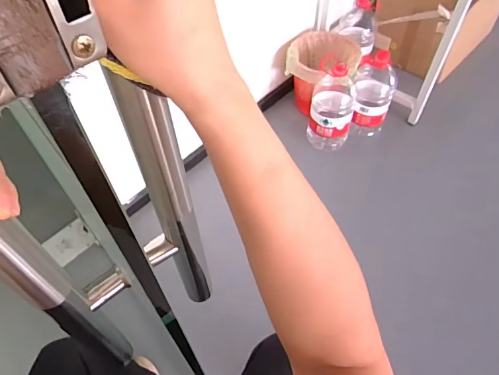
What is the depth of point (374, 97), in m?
1.488
